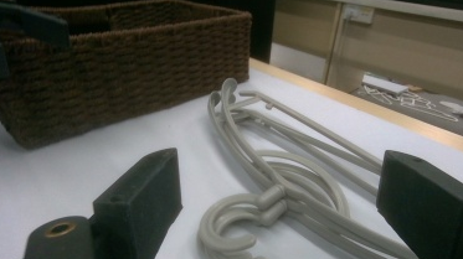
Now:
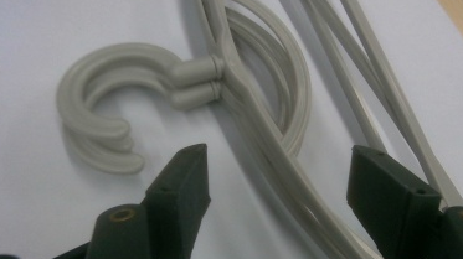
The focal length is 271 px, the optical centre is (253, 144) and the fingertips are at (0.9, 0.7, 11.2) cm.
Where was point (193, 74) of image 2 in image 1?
[270, 198]
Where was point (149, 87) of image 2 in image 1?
[244, 219]
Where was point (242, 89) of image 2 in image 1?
[301, 195]
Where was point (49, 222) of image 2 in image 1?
out of view
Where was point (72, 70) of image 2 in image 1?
[203, 219]
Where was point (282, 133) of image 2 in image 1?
[335, 207]
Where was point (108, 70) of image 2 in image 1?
[219, 216]
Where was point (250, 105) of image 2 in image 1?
[309, 201]
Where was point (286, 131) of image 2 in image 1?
[337, 206]
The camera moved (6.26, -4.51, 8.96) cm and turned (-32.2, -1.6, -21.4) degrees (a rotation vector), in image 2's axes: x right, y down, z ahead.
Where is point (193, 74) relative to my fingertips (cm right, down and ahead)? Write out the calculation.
Match in image 1: (270, 198)
Lens distortion: small
Corrected for the turn = (270, 198) rotated by (32.2, 1.6, 21.4) degrees = (286, 48)
Shift in x = 286 - 193 = 93 px
Pixels from centre = 286 - 253 = 33 px
Depth = (focal length * move right - pixels from centre * move ahead) / shift = (271 * 6.26 - 33 * 8.96) / 93 = (1696.46 - 295.68) / 93 = 1400.78 / 93 = 15.1 cm
Right of the camera = (x - centre x) * depth / focal length = (193 - 253) * 15.1 / 271 = -3.3 cm
Down from the camera = (y - centre y) * depth / focal length = (74 - 144) * 15.1 / 271 = -3.9 cm
From the fingertips = (right, down, depth) - fingertips = (-3.3, -3.9, 15.1) - (0.9, 0.7, 11.2) = (-4.2, -4.6, 3.9) cm
Between the fingers? no
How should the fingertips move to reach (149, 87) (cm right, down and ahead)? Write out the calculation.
Match in image 1: (244, 219)
Lens distortion: small
Corrected for the turn = (244, 219) rotated by (32.2, 1.6, 21.4) degrees = (254, 59)
Shift in x = 254 - 149 = 105 px
Pixels from centre = 254 - 253 = 1 px
Depth = (focal length * move right - pixels from centre * move ahead) / shift = (271 * 6.26 - 1 * 8.96) / 105 = (1696.46 - 8.96) / 105 = 1687.5 / 105 = 16.1 cm
Right of the camera = (x - centre x) * depth / focal length = (149 - 253) * 16.1 / 271 = -6.2 cm
Down from the camera = (y - centre y) * depth / focal length = (87 - 144) * 16.1 / 271 = -3.4 cm
From the fingertips = (right, down, depth) - fingertips = (-6.2, -3.4, 16.1) - (0.9, 0.7, 11.2) = (-7.1, -4.1, 4.9) cm
Between the fingers? no
